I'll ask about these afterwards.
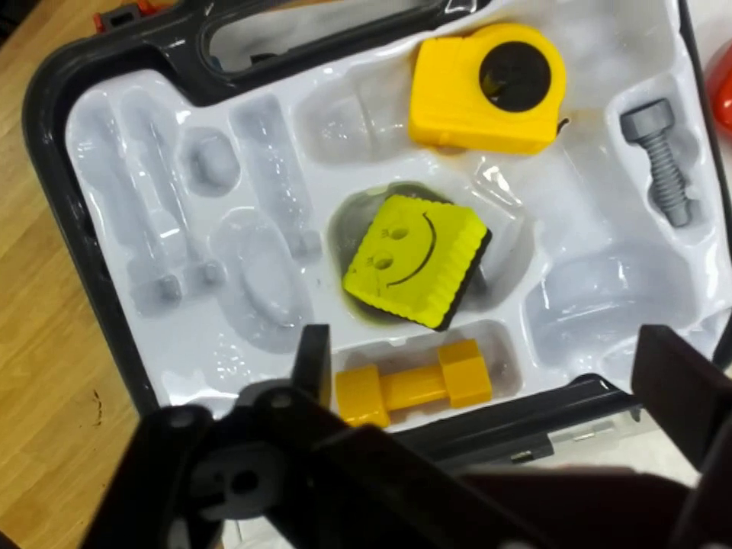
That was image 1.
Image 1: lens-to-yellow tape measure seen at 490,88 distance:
0.224 metres
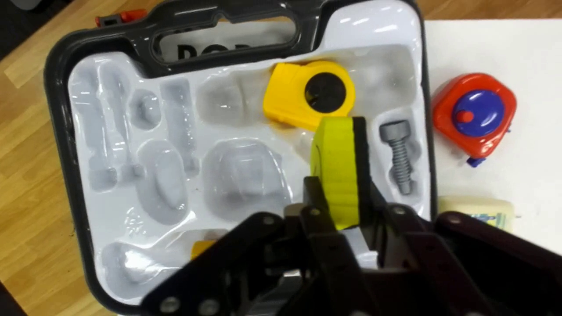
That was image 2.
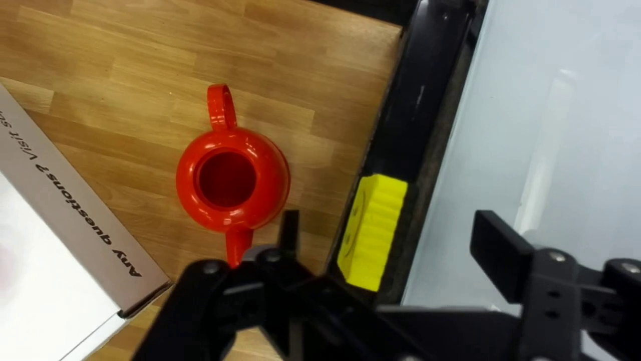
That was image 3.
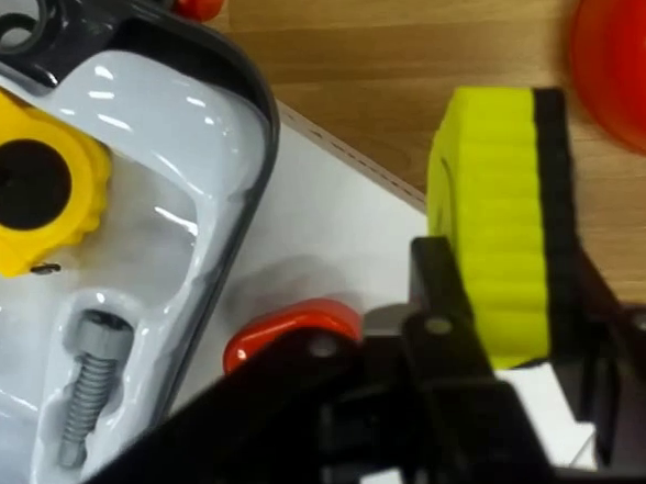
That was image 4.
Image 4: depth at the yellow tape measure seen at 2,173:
0.264 metres
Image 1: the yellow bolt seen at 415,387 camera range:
0.246 metres
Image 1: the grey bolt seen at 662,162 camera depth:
0.228 metres
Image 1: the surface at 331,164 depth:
0.235 metres
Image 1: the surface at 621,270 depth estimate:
0.263 metres
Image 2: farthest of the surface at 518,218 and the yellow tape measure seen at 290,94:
the surface at 518,218
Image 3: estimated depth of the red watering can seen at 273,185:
0.337 metres
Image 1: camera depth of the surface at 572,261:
0.263 metres
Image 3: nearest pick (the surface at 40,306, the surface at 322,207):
the surface at 40,306
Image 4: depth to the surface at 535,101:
0.167 metres
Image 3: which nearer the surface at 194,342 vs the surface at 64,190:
the surface at 194,342
